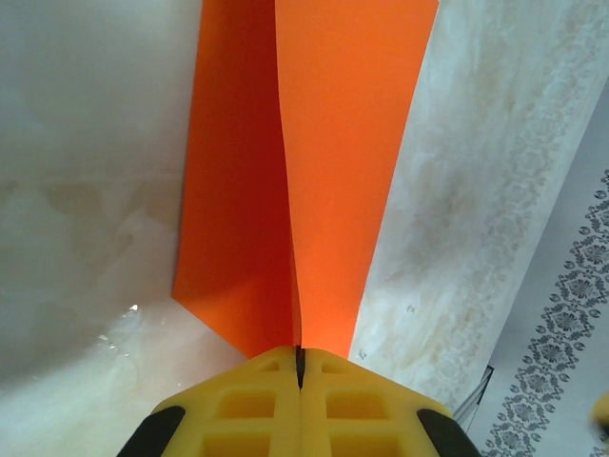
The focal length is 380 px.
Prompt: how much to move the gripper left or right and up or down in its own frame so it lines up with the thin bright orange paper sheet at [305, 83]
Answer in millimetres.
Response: right by 1 / up by 63

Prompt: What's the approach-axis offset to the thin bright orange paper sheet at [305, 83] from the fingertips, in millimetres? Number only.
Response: 42

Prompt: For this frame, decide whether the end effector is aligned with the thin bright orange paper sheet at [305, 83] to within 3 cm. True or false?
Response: False.

